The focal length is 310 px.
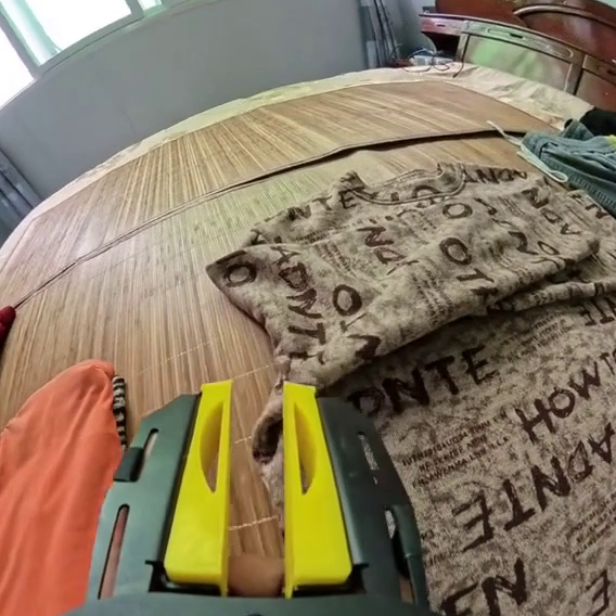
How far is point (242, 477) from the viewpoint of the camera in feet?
0.83

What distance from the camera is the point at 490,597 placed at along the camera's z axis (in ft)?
0.49

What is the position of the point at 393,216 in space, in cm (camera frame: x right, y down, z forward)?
(13.7, -15.0, 49.0)

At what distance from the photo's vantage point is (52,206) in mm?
1115

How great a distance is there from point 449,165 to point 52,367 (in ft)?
2.72

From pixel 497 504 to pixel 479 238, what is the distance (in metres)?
0.33

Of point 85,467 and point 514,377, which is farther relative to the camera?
point 514,377

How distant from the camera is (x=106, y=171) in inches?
46.03

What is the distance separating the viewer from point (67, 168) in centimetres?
188.4

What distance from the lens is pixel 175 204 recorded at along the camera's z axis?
2.216 feet

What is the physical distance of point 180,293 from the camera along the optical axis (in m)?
0.45

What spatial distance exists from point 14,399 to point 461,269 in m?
0.74

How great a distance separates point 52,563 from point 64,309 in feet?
1.63

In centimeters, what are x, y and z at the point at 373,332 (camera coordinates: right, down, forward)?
(6.5, 2.2, 30.4)

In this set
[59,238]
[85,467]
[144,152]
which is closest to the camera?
[85,467]

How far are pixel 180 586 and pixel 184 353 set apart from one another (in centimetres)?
35.0

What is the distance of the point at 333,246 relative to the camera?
1.431 ft

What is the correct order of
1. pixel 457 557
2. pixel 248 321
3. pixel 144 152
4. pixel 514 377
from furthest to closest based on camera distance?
pixel 144 152 → pixel 248 321 → pixel 514 377 → pixel 457 557

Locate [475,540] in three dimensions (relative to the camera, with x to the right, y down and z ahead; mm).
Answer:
(151, 177, 187)

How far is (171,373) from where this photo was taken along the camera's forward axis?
1.149 feet

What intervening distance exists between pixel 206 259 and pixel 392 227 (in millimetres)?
294

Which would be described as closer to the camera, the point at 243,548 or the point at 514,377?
the point at 243,548

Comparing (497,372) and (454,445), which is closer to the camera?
(454,445)
